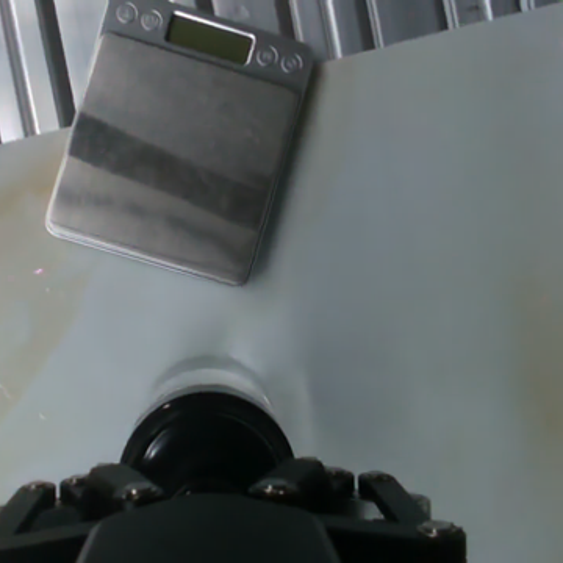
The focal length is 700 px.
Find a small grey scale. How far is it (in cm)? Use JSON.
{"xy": [199, 80], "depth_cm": 34.5}
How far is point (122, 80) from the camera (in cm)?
34.4
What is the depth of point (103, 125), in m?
0.34
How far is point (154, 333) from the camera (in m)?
0.36
